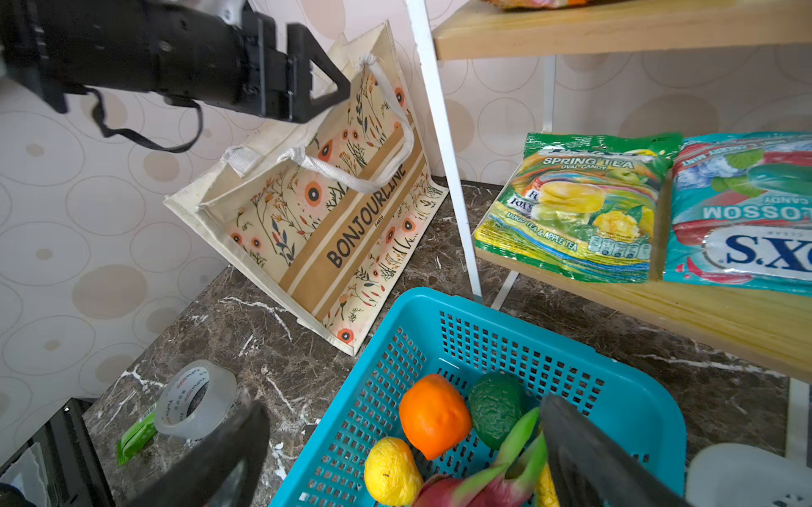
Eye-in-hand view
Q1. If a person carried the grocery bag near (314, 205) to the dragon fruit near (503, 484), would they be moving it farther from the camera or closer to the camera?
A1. closer

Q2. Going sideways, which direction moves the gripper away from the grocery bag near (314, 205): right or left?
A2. right

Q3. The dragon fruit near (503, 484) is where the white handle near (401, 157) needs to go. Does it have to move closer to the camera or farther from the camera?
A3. closer

